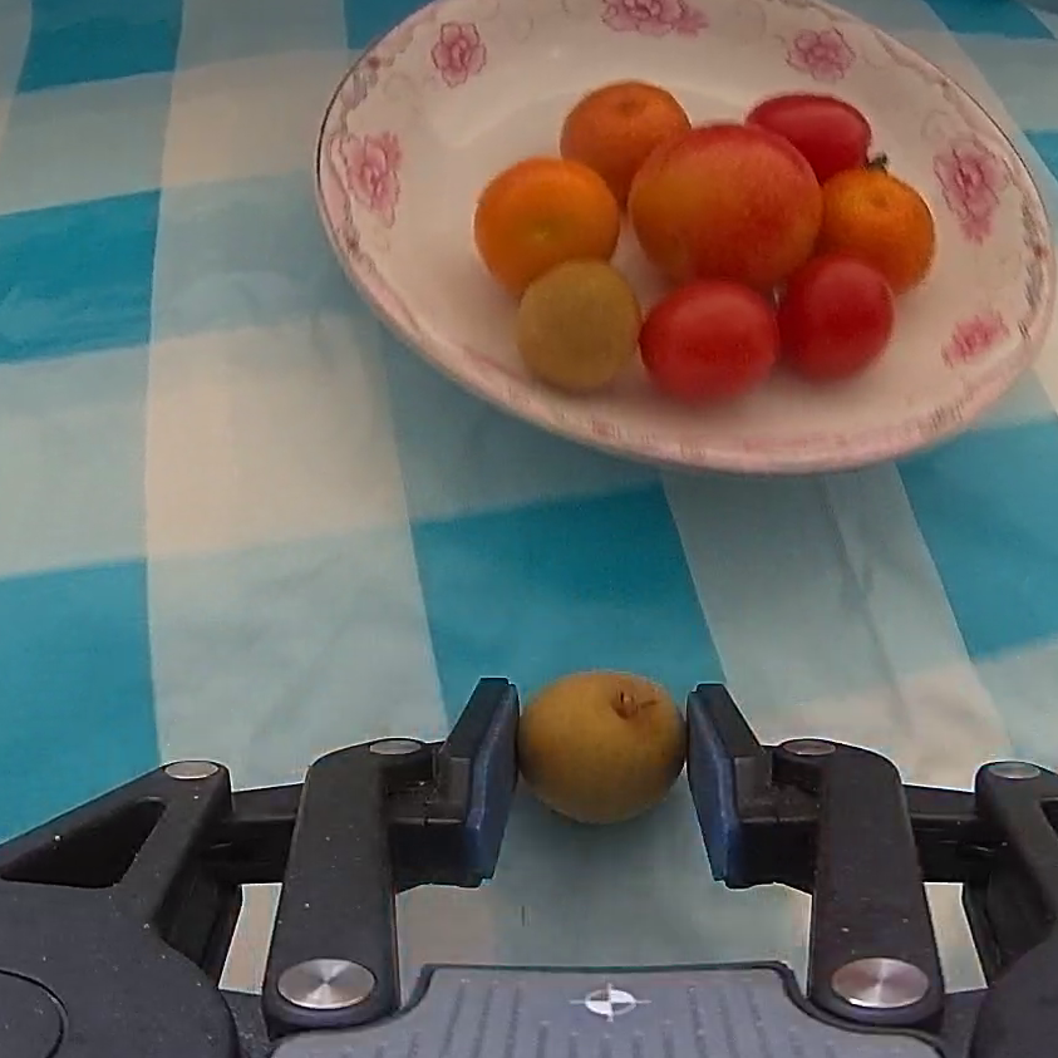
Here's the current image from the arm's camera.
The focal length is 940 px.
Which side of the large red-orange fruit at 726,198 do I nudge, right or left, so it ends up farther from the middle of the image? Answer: left
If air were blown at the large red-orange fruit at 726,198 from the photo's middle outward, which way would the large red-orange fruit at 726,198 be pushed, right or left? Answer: right
